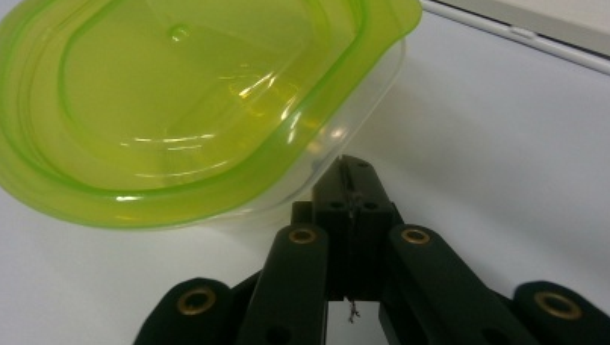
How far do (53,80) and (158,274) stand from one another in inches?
4.73

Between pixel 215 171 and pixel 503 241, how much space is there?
0.331 ft

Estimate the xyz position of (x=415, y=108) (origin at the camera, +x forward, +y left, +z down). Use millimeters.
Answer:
(136, -46, -27)

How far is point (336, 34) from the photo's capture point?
0.15 m

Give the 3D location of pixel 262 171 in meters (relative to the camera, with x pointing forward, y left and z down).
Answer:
(0.109, 0.014, 0.000)

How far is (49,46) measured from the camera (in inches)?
6.94

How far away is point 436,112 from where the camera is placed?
5.28 inches

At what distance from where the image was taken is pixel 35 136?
0.14 meters

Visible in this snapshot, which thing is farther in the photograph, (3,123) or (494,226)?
(3,123)

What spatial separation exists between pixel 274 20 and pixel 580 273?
0.529ft

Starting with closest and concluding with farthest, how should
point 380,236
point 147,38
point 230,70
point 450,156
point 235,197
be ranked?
point 380,236, point 235,197, point 450,156, point 230,70, point 147,38

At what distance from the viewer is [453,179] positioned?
12.2cm

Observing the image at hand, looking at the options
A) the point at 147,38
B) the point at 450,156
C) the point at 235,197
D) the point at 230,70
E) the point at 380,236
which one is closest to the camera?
the point at 380,236

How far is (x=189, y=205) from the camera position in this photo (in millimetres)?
106

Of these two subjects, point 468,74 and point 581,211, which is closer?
point 581,211

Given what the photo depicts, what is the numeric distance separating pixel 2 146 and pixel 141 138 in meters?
0.06

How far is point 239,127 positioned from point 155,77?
6.4 cm

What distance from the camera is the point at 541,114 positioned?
128 mm

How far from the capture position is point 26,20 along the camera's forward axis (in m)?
0.19

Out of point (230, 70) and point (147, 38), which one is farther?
point (147, 38)

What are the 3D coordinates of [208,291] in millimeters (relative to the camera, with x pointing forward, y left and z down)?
(61, 18, 22)

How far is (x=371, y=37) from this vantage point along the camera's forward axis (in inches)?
5.69

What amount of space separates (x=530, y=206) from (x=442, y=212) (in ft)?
0.10
